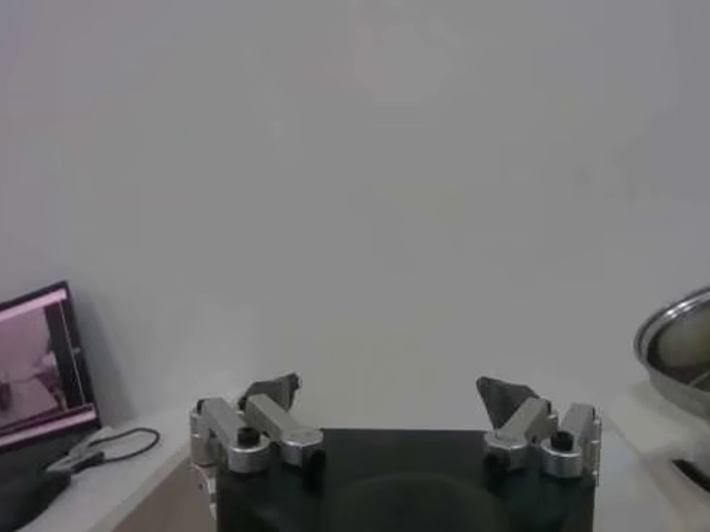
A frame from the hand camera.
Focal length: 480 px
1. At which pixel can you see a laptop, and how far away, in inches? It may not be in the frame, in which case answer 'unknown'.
(x=5, y=373), 31.6 inches
